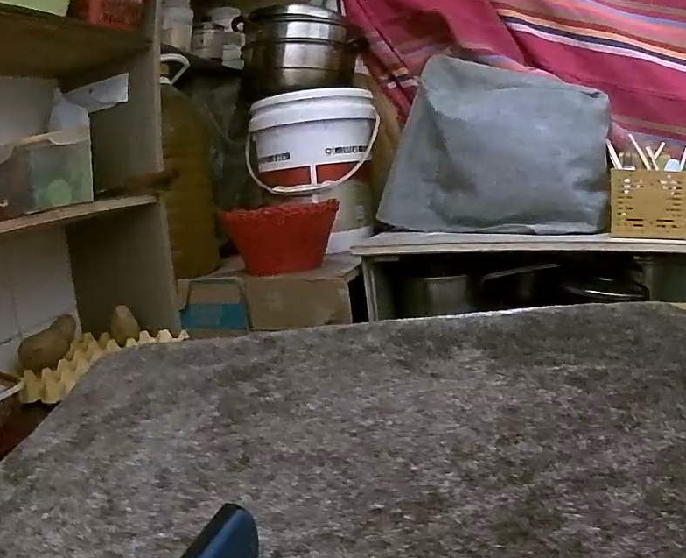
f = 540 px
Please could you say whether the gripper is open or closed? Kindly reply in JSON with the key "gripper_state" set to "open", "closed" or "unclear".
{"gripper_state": "unclear"}
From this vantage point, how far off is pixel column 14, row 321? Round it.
35 inches
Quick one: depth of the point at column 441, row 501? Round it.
11 inches
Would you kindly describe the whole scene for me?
This is a cluttered indoor storage or kitchen area, with a large mottled grey surface filling the foreground. Shelves with containers stand on the left, with an egg carton near them, and a bucket, pots and a basket sit towards the back. On the right, a grey cloth-covered object rests on a low shelf in front of a colourful striped fabric.
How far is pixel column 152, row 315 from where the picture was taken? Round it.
39 inches
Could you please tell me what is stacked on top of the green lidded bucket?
The lidded bucket is actually white with a red band, and metal pots are stacked on top of it.
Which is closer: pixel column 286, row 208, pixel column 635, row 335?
pixel column 635, row 335
